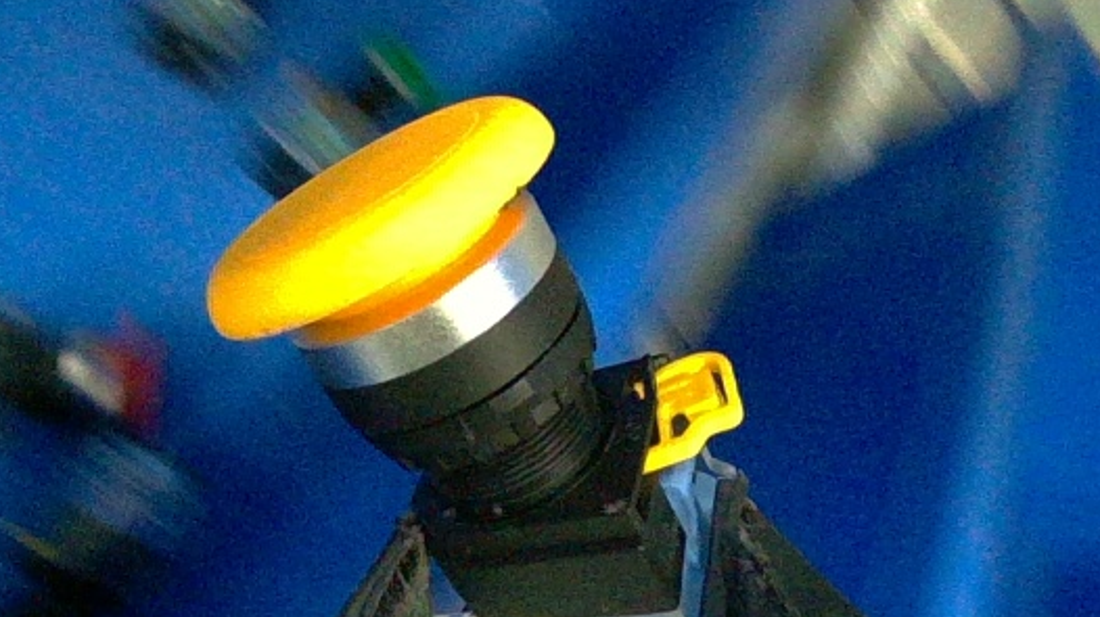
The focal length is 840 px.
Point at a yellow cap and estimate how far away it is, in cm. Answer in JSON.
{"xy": [394, 212], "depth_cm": 7.5}
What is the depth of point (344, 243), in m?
0.07
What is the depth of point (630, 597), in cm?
8.9
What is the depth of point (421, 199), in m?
0.07
